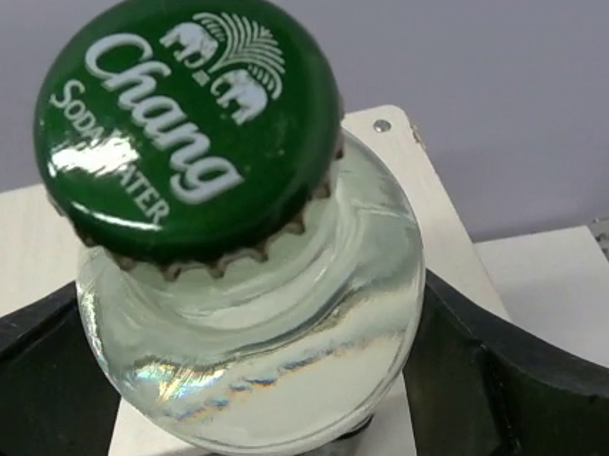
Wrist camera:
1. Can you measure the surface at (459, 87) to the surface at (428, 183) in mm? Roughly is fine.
205
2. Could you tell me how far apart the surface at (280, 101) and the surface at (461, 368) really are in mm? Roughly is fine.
50
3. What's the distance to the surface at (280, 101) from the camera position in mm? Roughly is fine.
67
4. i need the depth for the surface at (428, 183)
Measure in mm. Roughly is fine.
354
